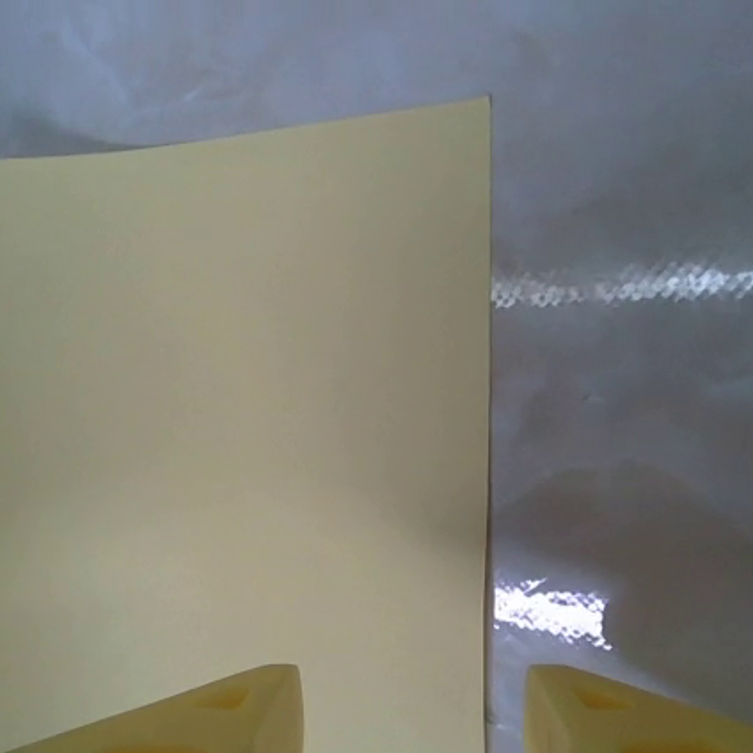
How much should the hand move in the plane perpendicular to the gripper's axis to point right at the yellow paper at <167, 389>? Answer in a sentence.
Shift it 5.0 cm left and 1.9 cm up.
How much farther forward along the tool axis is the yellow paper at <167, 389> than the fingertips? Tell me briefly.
Close to 6.3 cm.
